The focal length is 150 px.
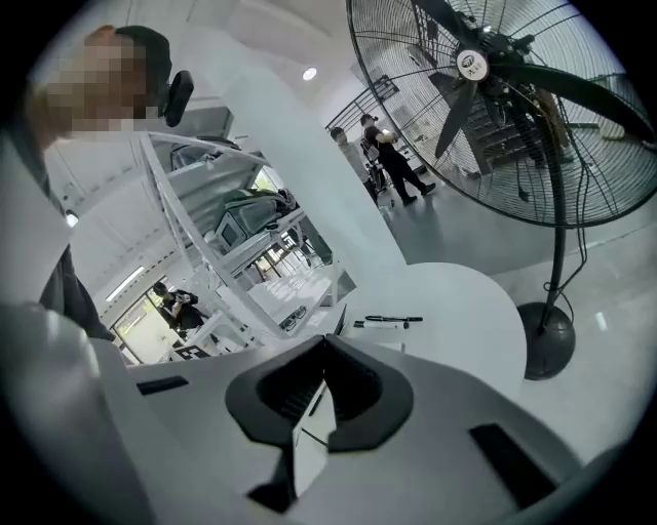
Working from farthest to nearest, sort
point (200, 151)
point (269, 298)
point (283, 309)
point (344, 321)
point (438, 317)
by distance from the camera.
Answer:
1. point (269, 298)
2. point (283, 309)
3. point (200, 151)
4. point (344, 321)
5. point (438, 317)

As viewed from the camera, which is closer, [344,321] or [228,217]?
[344,321]

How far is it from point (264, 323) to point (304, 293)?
1.349 feet

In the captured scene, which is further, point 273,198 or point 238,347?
point 238,347

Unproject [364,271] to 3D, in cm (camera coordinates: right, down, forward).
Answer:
(18.2, 5.7, 75.4)

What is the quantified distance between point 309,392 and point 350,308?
0.388 metres

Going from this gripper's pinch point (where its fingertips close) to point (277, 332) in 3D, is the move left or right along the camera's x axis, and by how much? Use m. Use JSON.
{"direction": "left", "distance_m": 0.184}

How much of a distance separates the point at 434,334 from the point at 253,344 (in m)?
2.465

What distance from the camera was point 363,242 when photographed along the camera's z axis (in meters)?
0.660

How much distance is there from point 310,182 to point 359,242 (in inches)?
13.23

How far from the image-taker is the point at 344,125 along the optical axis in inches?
169.68

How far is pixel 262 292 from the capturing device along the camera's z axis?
1551mm

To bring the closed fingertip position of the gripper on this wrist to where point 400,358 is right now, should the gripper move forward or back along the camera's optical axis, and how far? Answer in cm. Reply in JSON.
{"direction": "back", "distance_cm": 3.9}

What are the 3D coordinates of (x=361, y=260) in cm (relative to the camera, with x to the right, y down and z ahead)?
(16.0, 0.6, 72.6)

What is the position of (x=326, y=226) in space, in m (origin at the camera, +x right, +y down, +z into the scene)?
(-0.006, -0.156, 0.705)

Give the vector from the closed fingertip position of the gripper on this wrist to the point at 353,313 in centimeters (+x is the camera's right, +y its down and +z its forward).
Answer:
(8.0, 10.2, 32.3)

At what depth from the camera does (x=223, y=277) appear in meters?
0.466

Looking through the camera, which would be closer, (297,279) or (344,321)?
(344,321)

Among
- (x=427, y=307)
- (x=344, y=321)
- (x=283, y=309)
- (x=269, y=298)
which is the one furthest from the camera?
(x=269, y=298)

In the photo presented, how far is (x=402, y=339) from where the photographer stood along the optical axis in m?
0.268

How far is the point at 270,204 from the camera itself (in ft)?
2.300

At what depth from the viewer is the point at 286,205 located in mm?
826

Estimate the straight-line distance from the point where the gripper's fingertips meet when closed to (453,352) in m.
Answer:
0.246

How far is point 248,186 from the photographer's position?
39.69 inches

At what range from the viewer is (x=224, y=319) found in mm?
1606

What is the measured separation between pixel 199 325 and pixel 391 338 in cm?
259.7

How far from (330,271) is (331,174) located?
58.9cm
